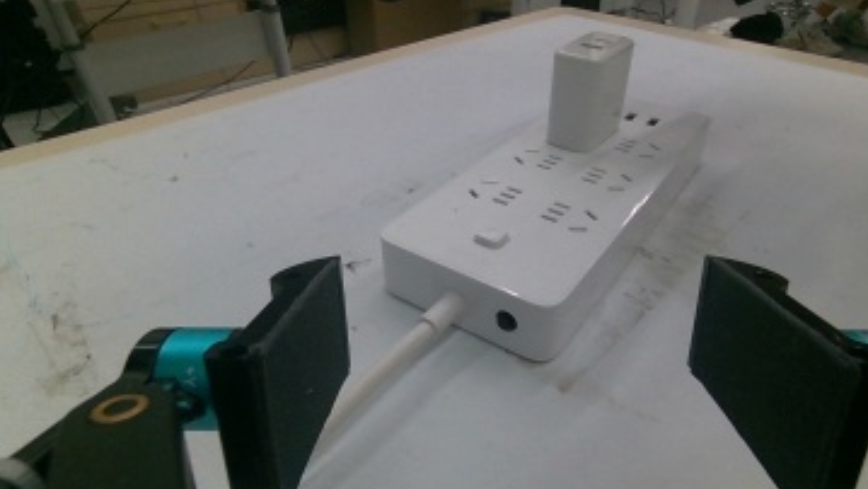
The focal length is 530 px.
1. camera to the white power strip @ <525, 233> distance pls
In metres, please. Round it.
around 0.22 metres
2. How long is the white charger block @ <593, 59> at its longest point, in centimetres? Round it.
around 6 centimetres
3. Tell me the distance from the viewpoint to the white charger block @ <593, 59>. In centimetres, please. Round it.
around 25 centimetres
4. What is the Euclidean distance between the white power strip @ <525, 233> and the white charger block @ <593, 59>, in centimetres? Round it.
around 10 centimetres
